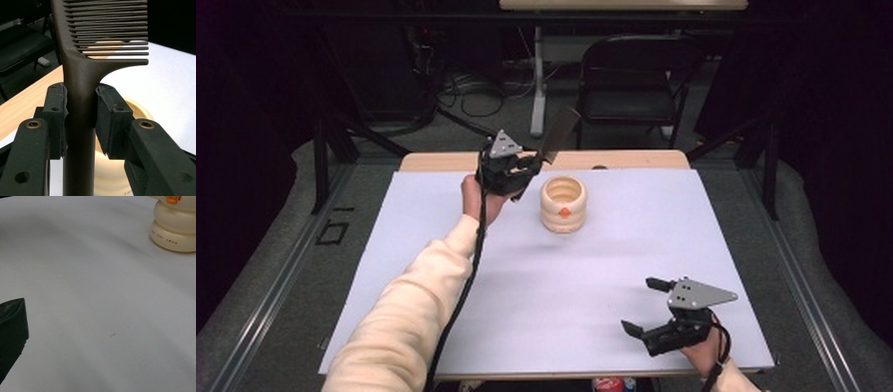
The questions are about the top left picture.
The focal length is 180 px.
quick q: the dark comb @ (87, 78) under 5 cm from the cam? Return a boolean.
False
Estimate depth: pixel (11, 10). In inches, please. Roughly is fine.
The depth is 29 in.
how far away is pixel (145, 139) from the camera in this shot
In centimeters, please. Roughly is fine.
Its depth is about 7 cm.
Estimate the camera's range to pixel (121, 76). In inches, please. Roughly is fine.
It's 16 in away.
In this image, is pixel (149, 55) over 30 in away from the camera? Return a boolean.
False
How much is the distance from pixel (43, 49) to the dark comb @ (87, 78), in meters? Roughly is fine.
Approximately 0.96 m.
